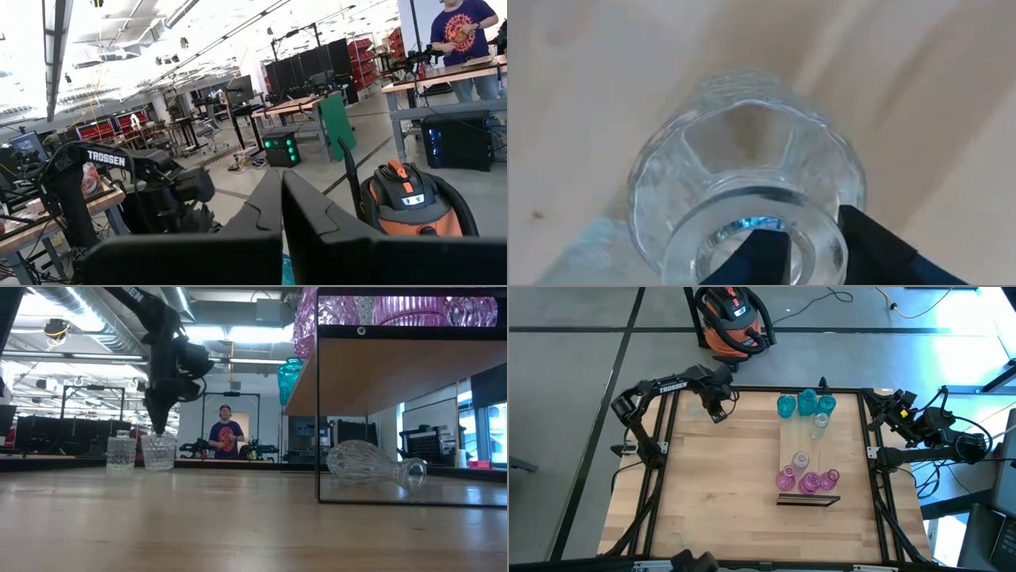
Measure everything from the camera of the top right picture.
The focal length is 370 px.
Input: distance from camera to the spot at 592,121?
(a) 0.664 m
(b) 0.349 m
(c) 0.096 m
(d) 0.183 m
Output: d
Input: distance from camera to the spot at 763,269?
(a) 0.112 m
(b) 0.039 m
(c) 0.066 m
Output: c
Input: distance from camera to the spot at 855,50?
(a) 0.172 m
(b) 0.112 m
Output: a
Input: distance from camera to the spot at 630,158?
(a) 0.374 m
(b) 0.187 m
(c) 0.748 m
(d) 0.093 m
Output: b
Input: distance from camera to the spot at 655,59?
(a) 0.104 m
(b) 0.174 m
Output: b
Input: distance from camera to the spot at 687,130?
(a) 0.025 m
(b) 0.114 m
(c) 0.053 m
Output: b
